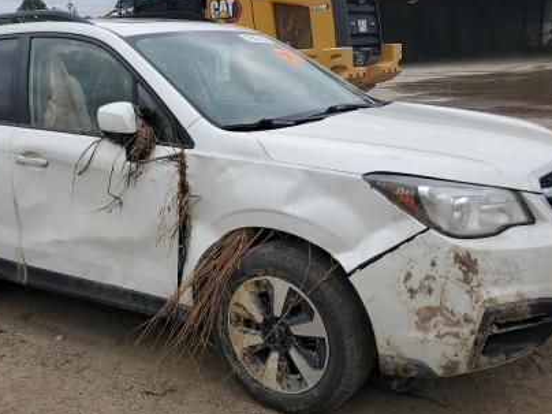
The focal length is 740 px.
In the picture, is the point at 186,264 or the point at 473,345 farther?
the point at 186,264

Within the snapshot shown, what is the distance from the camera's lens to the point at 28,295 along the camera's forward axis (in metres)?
5.12

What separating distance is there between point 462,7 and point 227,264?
44.6 metres

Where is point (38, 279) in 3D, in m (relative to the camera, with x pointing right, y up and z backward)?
(-1.38, -0.42, -4.22)

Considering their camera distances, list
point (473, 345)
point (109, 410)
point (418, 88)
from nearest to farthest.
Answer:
point (473, 345) → point (109, 410) → point (418, 88)

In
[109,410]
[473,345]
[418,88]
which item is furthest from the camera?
[418,88]

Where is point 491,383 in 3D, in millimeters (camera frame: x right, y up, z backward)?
(1043, -858, -3701)

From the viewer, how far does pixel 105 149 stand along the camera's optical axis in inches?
148

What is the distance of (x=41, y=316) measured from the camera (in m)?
4.75

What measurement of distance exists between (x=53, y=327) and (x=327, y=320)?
2159 millimetres

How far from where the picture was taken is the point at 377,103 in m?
4.55

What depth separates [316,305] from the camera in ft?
10.4

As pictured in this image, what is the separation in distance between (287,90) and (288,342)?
1.52m

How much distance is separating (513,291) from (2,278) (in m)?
3.00

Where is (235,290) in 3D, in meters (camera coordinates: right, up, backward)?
(-0.19, -0.38, -3.38)

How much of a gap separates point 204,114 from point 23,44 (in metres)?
1.44

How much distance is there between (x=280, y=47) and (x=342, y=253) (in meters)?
2.13

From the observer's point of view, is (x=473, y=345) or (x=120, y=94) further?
(x=120, y=94)

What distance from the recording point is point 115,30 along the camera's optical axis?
3962 millimetres

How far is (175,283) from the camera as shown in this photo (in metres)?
3.60

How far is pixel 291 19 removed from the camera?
11.3m

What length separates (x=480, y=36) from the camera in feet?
150
